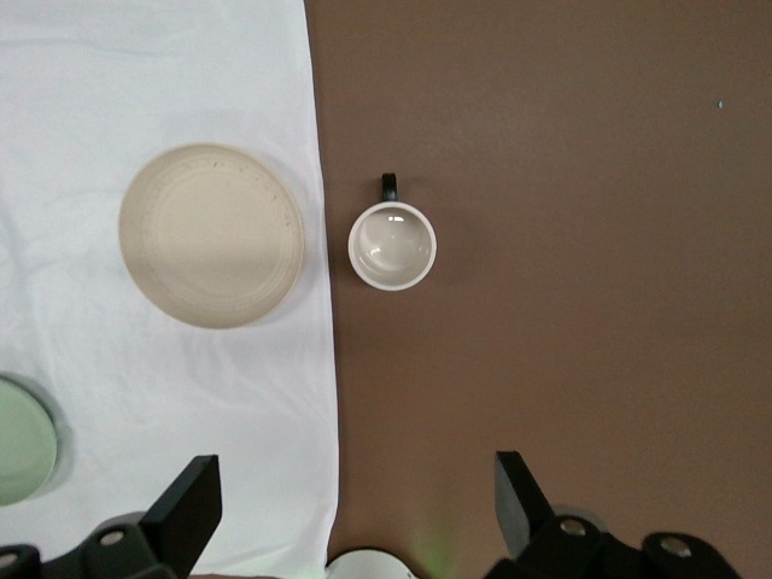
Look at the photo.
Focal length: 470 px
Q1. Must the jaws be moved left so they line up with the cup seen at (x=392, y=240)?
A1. no

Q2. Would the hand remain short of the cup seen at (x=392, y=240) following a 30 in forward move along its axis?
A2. no

